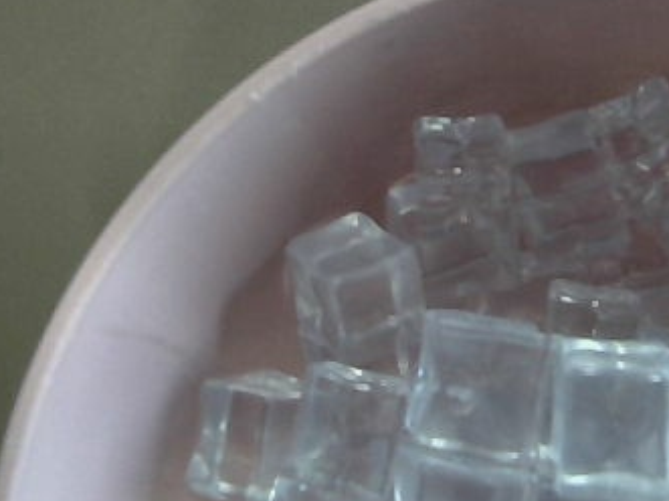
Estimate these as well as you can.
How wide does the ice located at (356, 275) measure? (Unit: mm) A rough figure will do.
Just about 27 millimeters.
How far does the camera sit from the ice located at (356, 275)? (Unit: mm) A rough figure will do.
190 millimeters, roughly.
